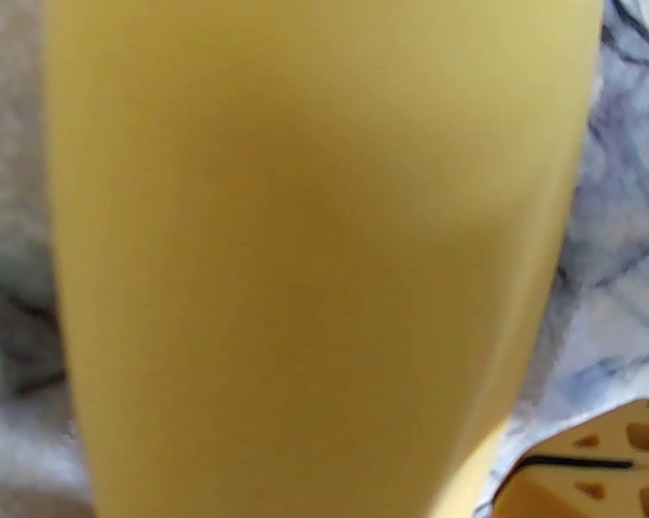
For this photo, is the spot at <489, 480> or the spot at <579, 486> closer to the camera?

spot at <579, 486>

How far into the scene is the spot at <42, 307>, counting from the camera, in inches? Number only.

2.3

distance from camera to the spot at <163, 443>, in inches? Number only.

2.3

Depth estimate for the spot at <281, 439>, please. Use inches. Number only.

2.5

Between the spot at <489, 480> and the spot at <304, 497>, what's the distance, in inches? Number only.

3.0

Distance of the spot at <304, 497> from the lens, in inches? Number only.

2.6

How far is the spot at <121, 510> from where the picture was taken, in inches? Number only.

2.5

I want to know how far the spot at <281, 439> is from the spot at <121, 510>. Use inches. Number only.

0.9

